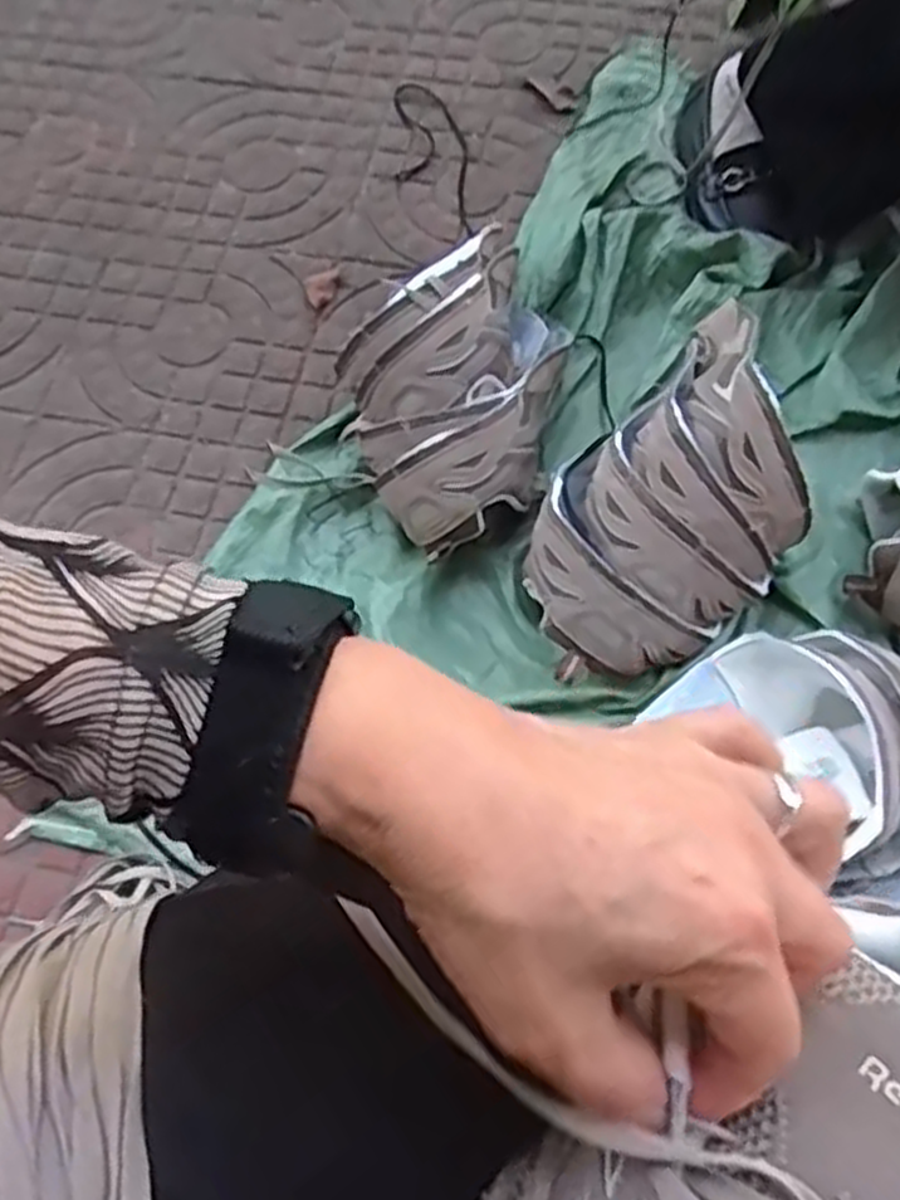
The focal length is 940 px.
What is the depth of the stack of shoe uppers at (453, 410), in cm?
80.6
